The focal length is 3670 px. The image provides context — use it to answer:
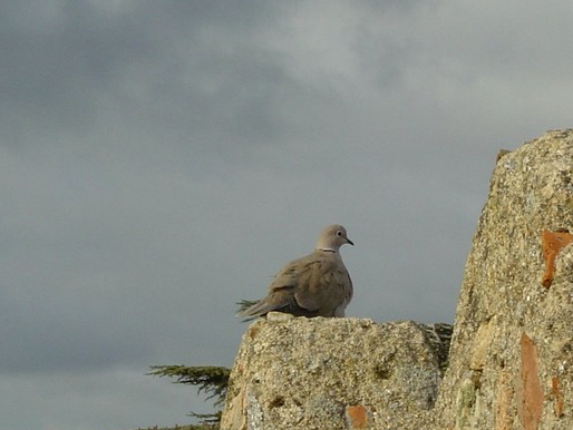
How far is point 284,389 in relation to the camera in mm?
12483

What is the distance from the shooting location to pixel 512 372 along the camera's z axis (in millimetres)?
8642

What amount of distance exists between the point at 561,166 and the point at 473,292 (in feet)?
3.22

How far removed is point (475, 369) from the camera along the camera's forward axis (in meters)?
9.28

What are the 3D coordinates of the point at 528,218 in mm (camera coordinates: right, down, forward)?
(572, 9, 8649)

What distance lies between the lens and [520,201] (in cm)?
881

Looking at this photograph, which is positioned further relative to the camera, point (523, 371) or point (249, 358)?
point (249, 358)

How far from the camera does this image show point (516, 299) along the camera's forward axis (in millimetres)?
8747

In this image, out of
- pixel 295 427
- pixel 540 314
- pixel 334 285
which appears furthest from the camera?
pixel 334 285

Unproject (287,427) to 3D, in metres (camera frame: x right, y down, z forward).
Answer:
(0.00, 0.72, 12.34)

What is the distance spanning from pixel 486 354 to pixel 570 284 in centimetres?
96

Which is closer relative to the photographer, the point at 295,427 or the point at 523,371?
the point at 523,371

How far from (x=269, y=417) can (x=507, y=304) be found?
3635mm

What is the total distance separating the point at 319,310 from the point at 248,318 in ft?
1.44

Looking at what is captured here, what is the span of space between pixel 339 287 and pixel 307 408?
8.32 ft

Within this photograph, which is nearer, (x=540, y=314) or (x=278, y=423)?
(x=540, y=314)

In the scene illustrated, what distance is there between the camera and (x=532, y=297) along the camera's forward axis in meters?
8.48

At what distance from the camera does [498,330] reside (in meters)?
9.00

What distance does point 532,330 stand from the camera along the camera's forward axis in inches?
329

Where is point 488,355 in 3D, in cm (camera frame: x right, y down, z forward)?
(50, 35, 909)

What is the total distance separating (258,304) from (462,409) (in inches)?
221

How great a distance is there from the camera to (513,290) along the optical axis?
8.80 metres

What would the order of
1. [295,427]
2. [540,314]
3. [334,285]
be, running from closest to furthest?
1. [540,314]
2. [295,427]
3. [334,285]
